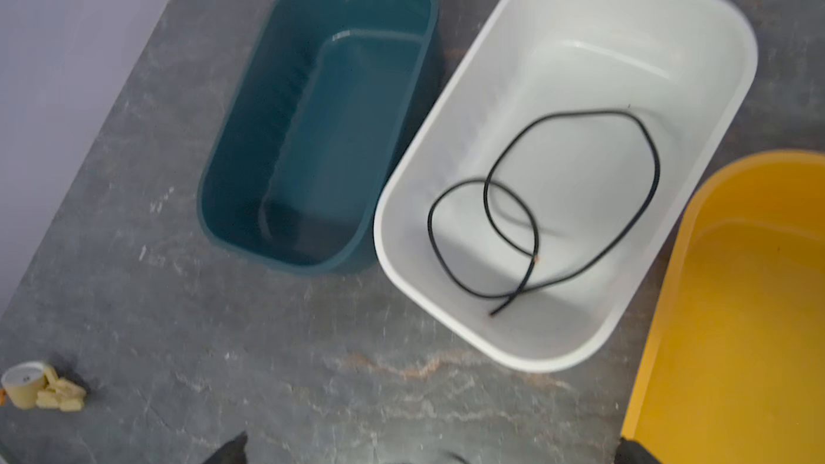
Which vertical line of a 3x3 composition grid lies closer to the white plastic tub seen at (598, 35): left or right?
right
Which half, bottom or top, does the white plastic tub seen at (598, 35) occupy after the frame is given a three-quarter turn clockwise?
top
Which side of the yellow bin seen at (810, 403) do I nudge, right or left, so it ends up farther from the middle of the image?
left
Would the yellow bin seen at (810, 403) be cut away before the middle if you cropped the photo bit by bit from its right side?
yes
